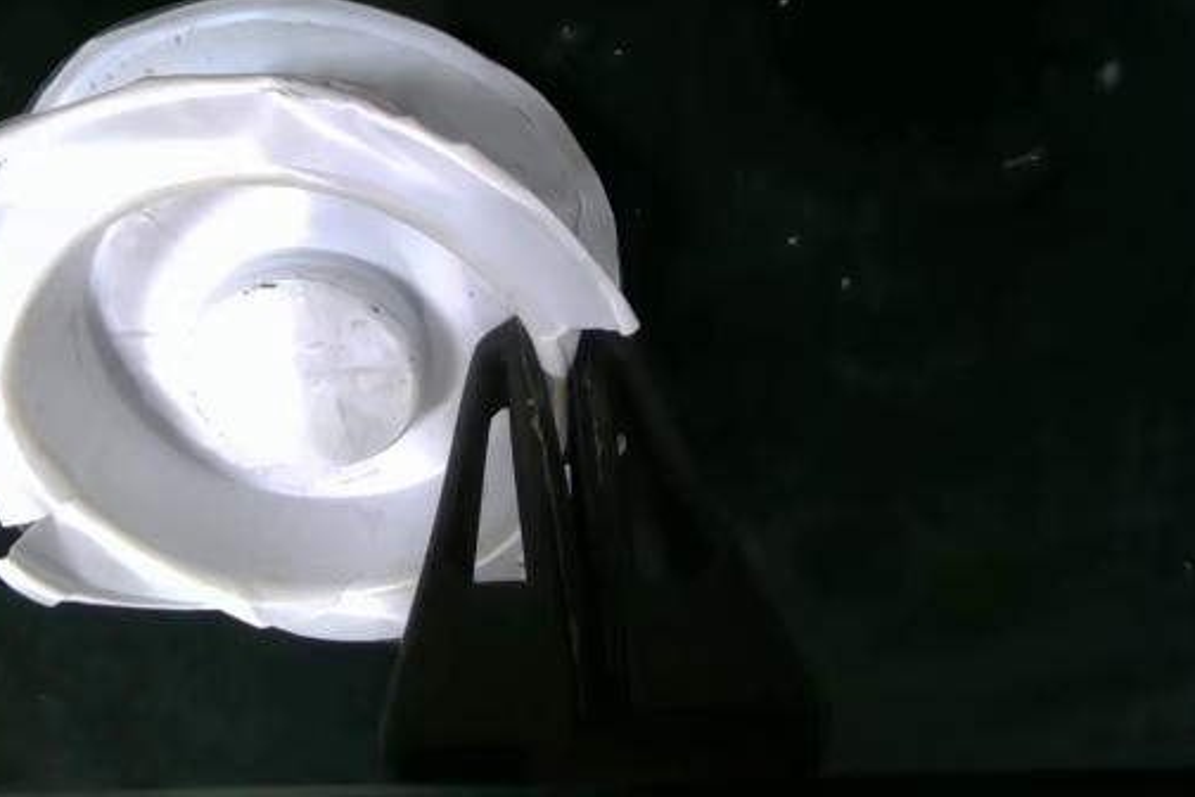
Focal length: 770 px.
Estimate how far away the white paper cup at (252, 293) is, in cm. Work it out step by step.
Actual span: about 11.9 cm
Opposite edges: (25, 592), (448, 39)
Span in pixels = sqrt((448 - 25)^2 + (592 - 39)^2) = 696 px
Depth = focal length * actual span / span in pixels = 770 * 11.9 / 696 = 13.2 cm
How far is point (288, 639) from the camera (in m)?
0.211
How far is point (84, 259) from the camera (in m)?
0.120
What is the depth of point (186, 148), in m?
0.100
